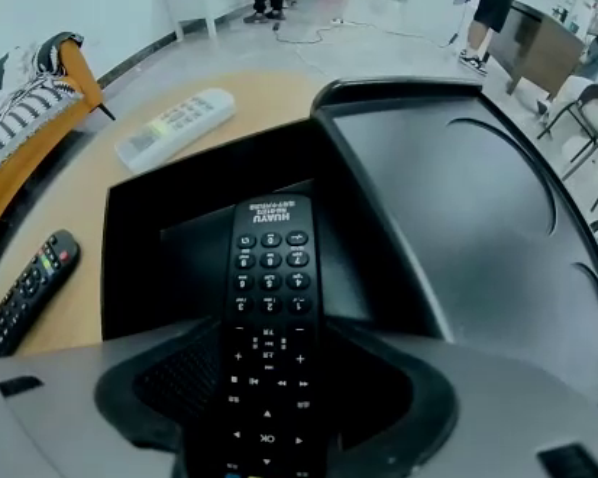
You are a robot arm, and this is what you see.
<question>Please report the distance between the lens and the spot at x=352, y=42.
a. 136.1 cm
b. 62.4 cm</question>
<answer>a</answer>
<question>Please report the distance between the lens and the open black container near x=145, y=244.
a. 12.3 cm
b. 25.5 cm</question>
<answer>a</answer>
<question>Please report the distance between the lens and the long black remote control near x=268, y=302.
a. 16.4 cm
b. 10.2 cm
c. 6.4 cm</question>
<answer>b</answer>
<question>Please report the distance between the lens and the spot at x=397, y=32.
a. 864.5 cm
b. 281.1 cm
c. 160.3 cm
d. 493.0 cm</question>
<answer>c</answer>
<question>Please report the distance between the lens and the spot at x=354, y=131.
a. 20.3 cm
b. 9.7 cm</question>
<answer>b</answer>
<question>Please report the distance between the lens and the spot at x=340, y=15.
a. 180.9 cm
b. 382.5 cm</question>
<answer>a</answer>
